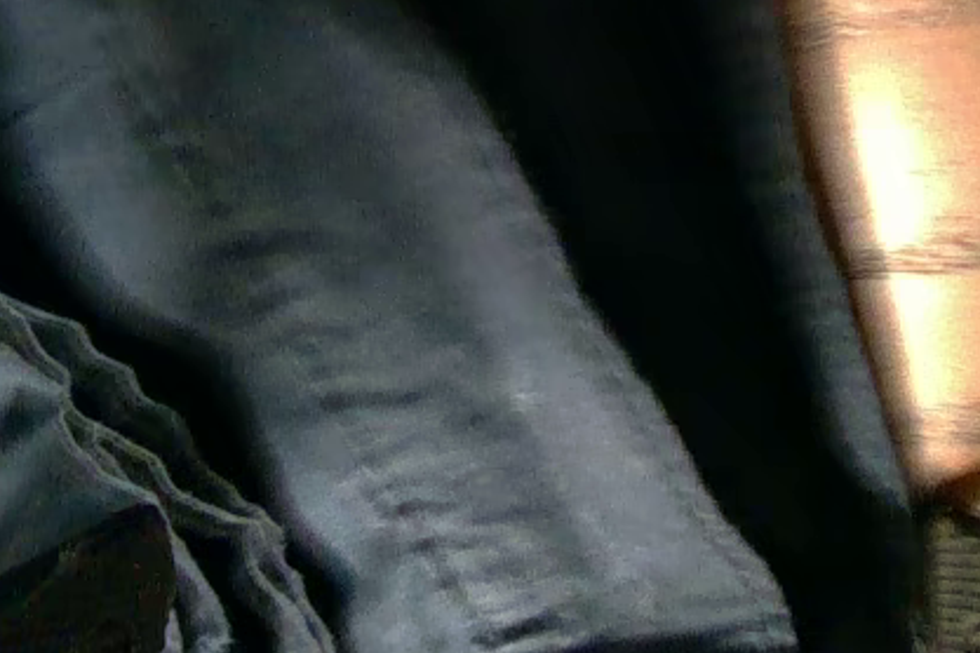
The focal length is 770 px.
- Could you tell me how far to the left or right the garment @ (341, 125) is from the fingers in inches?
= 0.9 to the left
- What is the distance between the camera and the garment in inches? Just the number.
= 3.5
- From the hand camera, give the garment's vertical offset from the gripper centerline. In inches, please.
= 2.0 up
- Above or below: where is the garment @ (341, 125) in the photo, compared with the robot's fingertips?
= above
